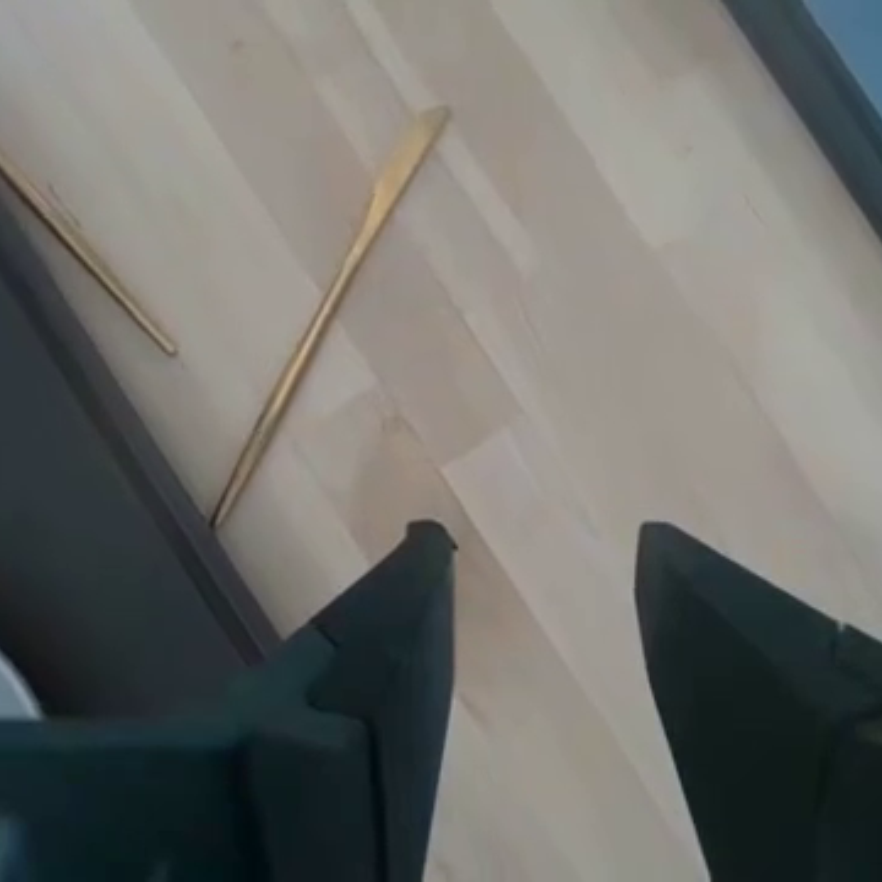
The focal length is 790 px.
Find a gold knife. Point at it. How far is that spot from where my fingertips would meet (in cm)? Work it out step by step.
Where the fingertips would meet: pixel (534, 576), depth ≈ 10.9 cm
Gold knife: pixel (329, 309), depth ≈ 35.2 cm
Ahead = object depth − fingertip depth = 35.2 − 10.9 = 24.3 cm
Right of the fingertips ≈ -6.8 cm
Down from the fingertips ≈ -7.7 cm
Total distance = √(ahead² + right² + down²) = √(24.3² + (-6.8)² + (-7.7)²) = 26.4 cm
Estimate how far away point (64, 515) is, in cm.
33.4
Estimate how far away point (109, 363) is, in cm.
34.5
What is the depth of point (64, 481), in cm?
33.5
